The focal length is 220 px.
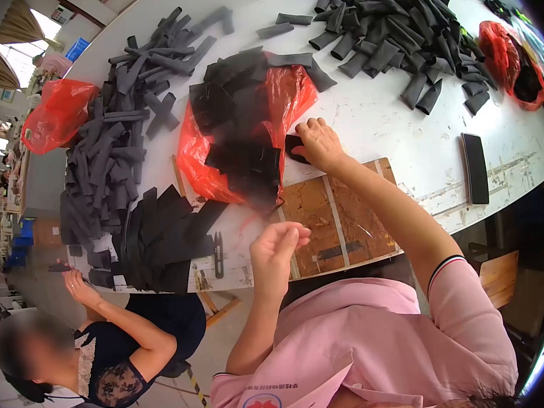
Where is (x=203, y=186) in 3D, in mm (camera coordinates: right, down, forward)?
(-133, -35, 401)

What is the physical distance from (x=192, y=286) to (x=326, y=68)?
0.601 m

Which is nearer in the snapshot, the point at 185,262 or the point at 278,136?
the point at 278,136

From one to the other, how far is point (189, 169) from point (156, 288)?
30.9cm

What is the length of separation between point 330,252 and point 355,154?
19.7 cm

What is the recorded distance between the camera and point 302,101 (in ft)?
1.335

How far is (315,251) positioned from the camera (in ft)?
1.281

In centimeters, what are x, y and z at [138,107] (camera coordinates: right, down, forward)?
(-42.2, -31.3, 54.2)

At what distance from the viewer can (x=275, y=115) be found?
38.7cm

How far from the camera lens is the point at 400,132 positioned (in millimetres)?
374

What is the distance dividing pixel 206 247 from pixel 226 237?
55 mm

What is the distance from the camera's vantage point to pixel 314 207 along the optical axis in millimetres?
398

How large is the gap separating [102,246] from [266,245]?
64.7cm

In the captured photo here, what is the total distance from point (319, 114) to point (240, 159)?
0.192m

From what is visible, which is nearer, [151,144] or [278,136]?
[278,136]

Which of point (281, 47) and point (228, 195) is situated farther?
point (281, 47)

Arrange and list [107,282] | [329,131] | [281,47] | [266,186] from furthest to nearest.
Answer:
[107,282], [281,47], [266,186], [329,131]

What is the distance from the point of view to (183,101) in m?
0.522

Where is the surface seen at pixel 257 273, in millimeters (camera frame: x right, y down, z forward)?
(-18, 90, 271)

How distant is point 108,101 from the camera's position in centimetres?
48.3

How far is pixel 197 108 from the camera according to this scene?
47.6 centimetres

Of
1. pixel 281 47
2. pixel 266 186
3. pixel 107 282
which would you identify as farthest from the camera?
pixel 107 282

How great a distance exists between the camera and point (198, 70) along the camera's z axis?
1.676 feet
